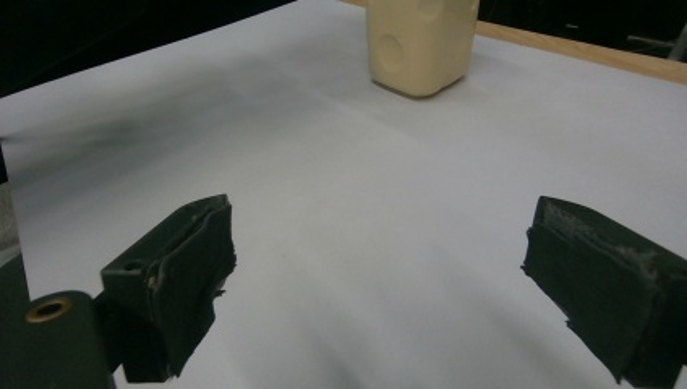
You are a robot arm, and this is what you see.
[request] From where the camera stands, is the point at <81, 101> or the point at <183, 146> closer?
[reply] the point at <183, 146>
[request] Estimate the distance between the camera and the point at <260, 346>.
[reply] 178 mm
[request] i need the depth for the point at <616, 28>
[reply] 1521 mm
